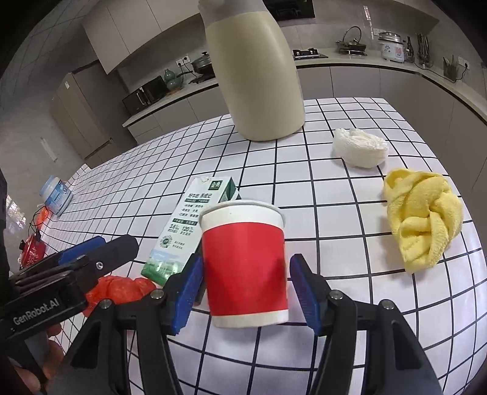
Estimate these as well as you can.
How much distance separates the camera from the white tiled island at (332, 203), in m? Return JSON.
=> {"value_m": 0.17}
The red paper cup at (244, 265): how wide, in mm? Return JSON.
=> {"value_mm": 50}
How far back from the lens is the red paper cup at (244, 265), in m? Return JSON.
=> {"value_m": 0.10}
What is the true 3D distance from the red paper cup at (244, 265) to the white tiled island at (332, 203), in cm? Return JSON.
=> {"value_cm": 12}
